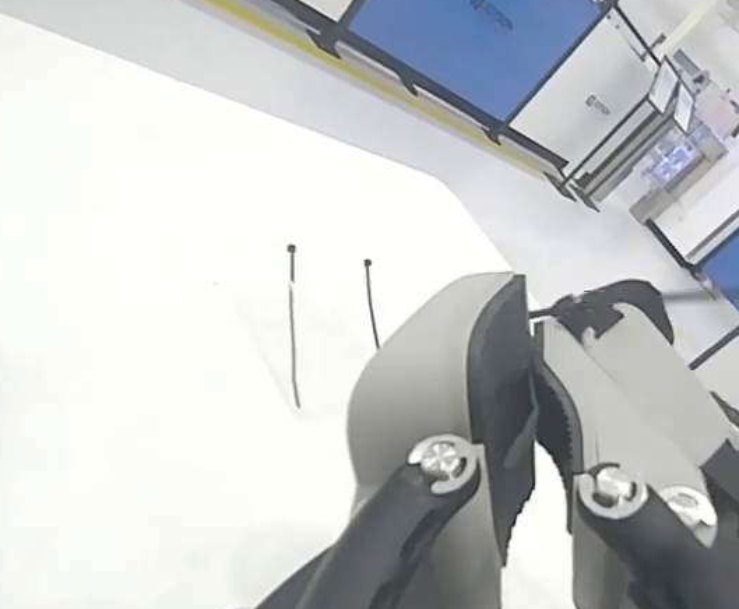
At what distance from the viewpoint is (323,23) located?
245.2cm

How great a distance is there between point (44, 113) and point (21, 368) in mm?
186

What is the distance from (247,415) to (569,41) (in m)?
3.042

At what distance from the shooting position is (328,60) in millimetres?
2490

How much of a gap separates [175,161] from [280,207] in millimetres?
79

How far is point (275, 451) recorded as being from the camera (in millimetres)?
346

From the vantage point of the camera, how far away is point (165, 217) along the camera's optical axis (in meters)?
0.423

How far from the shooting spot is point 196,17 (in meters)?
2.022

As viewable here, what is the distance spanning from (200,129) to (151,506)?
31.0 cm

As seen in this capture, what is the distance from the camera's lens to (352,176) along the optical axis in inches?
24.55

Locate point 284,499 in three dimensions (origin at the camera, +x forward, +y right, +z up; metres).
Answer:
(0.327, -0.040, -0.096)

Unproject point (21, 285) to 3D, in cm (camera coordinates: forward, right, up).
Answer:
(32.9, -15.1, 0.8)

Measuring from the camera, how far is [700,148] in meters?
3.376

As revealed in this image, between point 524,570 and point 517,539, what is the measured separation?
2.4 cm

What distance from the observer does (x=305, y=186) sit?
55.3 cm

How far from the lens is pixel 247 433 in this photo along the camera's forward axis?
0.345 metres

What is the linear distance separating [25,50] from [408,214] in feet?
1.049

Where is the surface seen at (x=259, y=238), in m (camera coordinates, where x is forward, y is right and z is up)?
(0.468, -0.072, 0.045)
